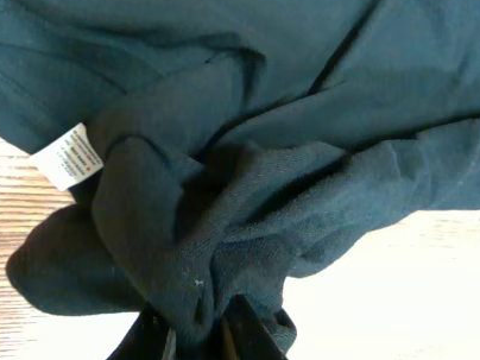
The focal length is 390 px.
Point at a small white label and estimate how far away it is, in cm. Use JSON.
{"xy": [67, 162], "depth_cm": 19.8}
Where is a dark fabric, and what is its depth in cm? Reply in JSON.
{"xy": [317, 90], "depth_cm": 22.8}
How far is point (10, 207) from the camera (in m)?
0.21
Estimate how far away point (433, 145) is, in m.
0.25
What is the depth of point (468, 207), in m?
0.28
